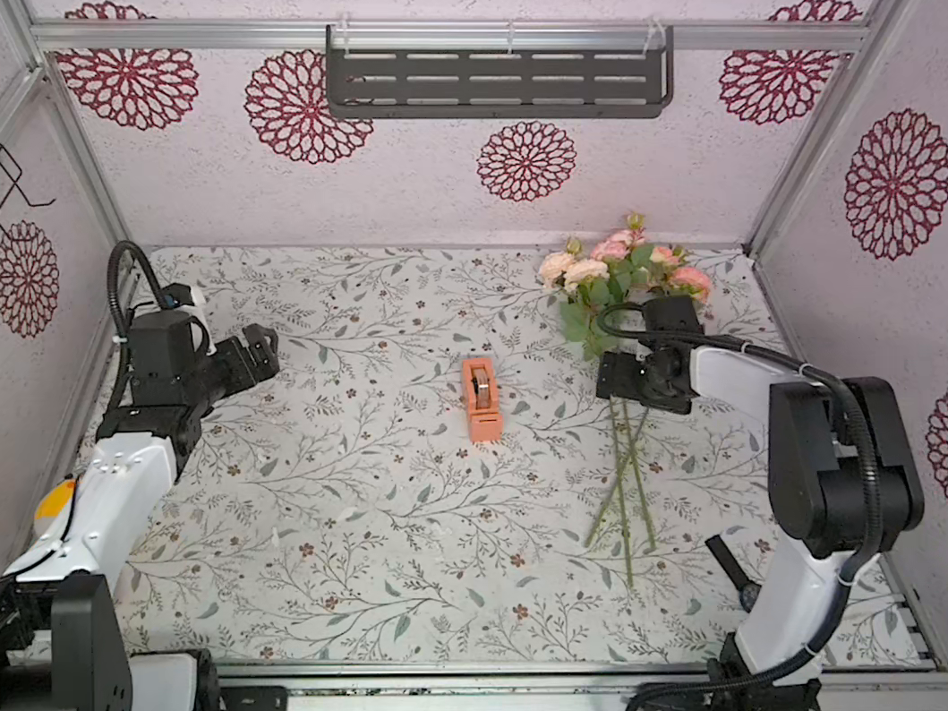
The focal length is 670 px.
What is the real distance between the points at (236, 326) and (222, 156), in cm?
28.8
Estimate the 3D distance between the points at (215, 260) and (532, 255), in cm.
58.5
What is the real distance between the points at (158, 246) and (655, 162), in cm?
91.9
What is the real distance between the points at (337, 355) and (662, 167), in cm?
64.6
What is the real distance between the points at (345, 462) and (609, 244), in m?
0.592
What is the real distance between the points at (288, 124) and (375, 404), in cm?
47.2
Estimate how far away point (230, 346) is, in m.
0.775
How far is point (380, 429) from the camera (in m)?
1.004
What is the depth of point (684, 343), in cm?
75.7
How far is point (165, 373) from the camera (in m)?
0.661
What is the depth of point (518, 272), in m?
1.204
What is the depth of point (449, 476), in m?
0.952
